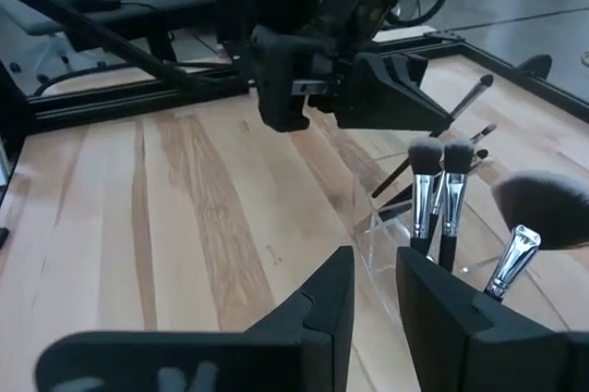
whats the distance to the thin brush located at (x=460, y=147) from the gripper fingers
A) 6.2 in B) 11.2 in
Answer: A) 6.2 in
